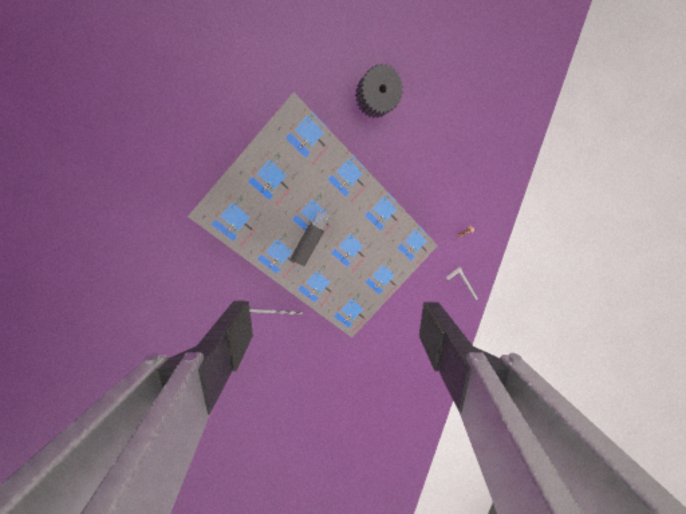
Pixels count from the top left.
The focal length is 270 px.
Prompt: The gripper needs to line up with the drill bit; what side-to-side move does that take (inches)?
Response: 2.8 inches to the left

Prompt: aligned with the gear within 2 inches?
Response: no

Prompt: Please give the horizontal and the vertical move that line up the jaws with the book. I need it in inches.
Response: 1.7 inches to the left, then 1.9 inches up

Prompt: the 3d offset from hand to the plug in hand frame
I need it in inches.
Response: 1.0 inches to the left, then 0.6 inches up, then 4.3 inches forward

Prompt: Please say if the point at (434, 293) is on the left or right of the tool.
Response: right

Prompt: How far off is the hex key from the hand's fingertips (inches)?
Response: 9.8 inches

